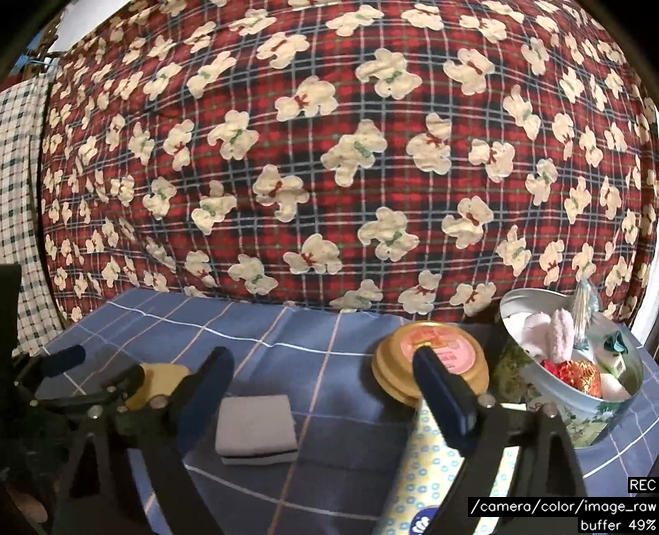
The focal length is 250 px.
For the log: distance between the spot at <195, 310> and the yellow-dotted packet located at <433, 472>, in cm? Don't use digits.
Thirty-nine centimetres

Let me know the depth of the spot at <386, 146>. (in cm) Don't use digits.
Twenty-six centimetres

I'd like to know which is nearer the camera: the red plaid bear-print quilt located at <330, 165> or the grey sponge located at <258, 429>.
The grey sponge

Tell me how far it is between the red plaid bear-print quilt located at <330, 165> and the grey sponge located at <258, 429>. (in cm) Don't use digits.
Twenty-eight centimetres

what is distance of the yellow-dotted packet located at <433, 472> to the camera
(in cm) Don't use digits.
Ten centimetres

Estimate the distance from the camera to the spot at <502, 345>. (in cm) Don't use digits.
Twenty-one centimetres

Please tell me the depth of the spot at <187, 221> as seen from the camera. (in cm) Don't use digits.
Thirty-four centimetres

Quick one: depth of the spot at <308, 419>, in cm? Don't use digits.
Twenty centimetres

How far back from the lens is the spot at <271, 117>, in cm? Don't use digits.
Twenty-six centimetres

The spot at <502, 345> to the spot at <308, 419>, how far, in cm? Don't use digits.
Twenty-one centimetres

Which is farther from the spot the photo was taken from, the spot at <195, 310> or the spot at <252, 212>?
The spot at <195, 310>

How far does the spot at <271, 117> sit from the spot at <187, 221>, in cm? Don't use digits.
Twenty centimetres

